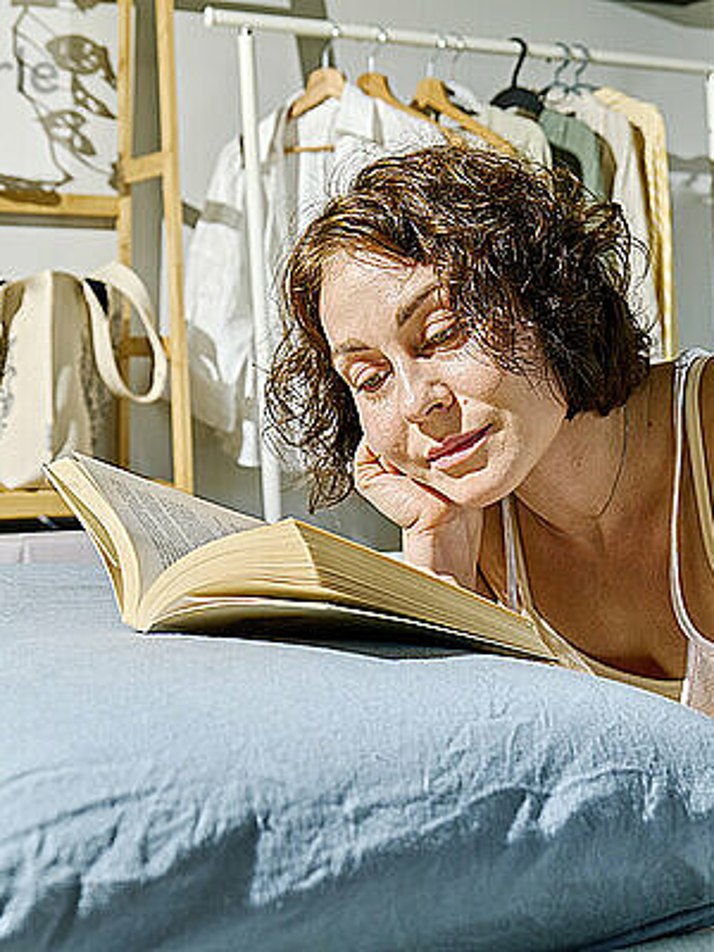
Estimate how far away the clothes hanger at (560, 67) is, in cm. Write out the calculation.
Edges: (557, 42), (546, 100)
Real span ≈ 11.9 cm
Apparent span = sqrt((557 - 546)^2 + (100 - 42)^2) = 59 px
Focal length ≈ 1500 px
Distance = focal length * real span / apparent span = 1500 * 11.9 / 59 = 302.5 cm
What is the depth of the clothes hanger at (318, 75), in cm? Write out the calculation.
Edges: (312, 31), (303, 114)
Real span ≈ 15.1 cm
Apparent span = sqrt((312 - 303)^2 + (114 - 31)^2) = 83 px
Distance = focal length * real span / apparent span = 1500 * 15.1 / 83 = 272.9 cm
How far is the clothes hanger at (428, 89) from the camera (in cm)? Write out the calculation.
Edges: (360, 74), (468, 129)
Real span ≈ 22.2 cm
Apparent span = sqrt((468 - 360)^2 + (129 - 74)^2) = 121 px
Distance = focal length * real span / apparent span = 1500 * 22.2 / 121 = 275.2 cm
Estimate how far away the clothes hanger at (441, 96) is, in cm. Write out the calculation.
Edges: (440, 37), (510, 155)
Real span ≈ 25.5 cm
Apparent span = sqrt((510 - 440)^2 + (155 - 37)^2) = 137 px
Distance = focal length * real span / apparent span = 1500 * 25.5 / 137 = 279.2 cm
